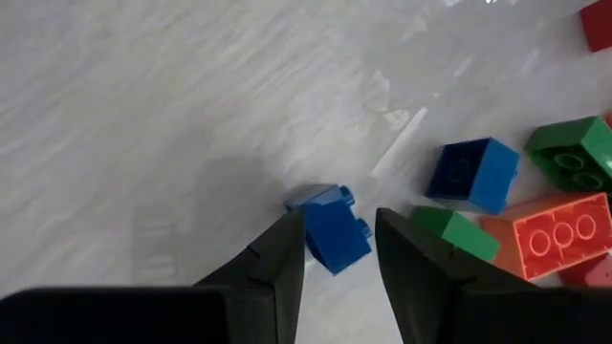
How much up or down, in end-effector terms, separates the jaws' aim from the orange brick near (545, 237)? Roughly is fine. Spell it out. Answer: Three centimetres down
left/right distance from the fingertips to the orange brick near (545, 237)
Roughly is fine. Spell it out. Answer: Eleven centimetres to the right
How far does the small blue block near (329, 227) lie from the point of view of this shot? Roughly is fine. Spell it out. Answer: Twelve centimetres
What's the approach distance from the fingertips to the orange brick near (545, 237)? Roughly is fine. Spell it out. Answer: Four centimetres
